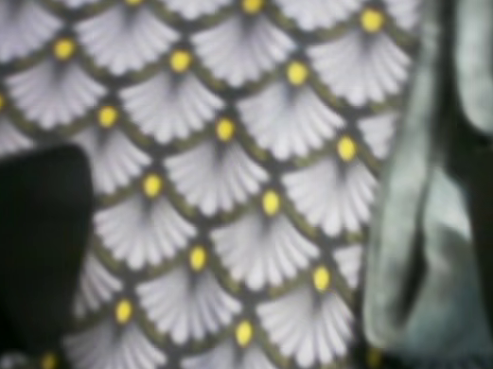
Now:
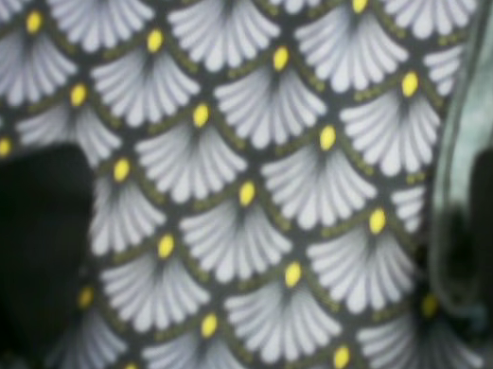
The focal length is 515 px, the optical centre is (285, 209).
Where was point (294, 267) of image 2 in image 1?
[245, 326]
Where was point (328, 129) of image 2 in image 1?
[271, 194]
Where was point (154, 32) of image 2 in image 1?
[107, 108]
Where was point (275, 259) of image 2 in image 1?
[227, 320]
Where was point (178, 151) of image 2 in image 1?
[132, 221]
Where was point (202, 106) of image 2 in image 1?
[153, 176]
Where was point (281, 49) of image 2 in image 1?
[225, 121]
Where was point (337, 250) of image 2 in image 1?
[284, 308]
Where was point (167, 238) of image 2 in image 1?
[125, 304]
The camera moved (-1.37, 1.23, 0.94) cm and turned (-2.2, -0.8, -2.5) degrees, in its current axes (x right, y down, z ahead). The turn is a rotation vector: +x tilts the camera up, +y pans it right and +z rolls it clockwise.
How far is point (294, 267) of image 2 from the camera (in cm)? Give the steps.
Match in image 1: (245, 326)
Lens distortion: small
Corrected for the turn = (245, 326) rotated by (2.2, 0.8, 2.5) degrees = (248, 304)
Parallax in x = 248 - 294 = -46 px
Pixels from centre = 248 - 285 = -37 px
Depth = (focal length × move right - pixels from centre × move ahead) / parallax = (515 × (-1.37) - (-37) × 0.94) / (-46) = (-705.55 - (-34.78)) / (-46) = -670.77 / (-46) = 14.6 cm
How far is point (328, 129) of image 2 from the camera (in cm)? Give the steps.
Match in image 1: (271, 194)
Lens distortion: small
Corrected for the turn = (271, 194) rotated by (2.2, 0.8, 2.5) degrees = (279, 174)
Parallax in x = 279 - 328 = -49 px
Pixels from centre = 279 - 285 = -6 px
Depth = (focal length × move right - pixels from centre × move ahead) / parallax = (515 × (-1.37) - (-6) × 0.94) / (-49) = (-705.55 - (-5.64)) / (-49) = -699.91 / (-49) = 14.3 cm
